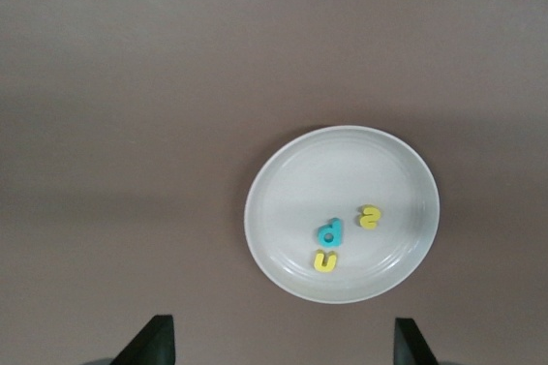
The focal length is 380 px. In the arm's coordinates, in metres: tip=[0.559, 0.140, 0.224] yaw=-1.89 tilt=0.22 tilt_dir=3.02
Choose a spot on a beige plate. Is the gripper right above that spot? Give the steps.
Beige plate: pixel (280, 163)
Where the gripper would land: (289, 176)
Gap right in the image ≈ -0.008 m
Gap up in the image ≈ 0.015 m
Image right, in the arm's axes = (cos(yaw), sin(yaw)) = (cos(-1.89), sin(-1.89)) = (-0.314, -0.949)
Image up, in the arm's axes = (-sin(yaw), cos(yaw)) = (0.949, -0.314)
Move = gap right * image right + gap up * image up = -0.008 * (-0.314, -0.949) + 0.015 * (0.949, -0.314) = (0.017, 0.003) m
Target = tip + move = (0.559, 0.140) + (0.017, 0.003) = (0.576, 0.143) m
Length of the move = sqrt(0.017^2 + 0.003^2) = 0.017 m
Lined up (within 0.02 m)? 0.017 < 0.02, so yes
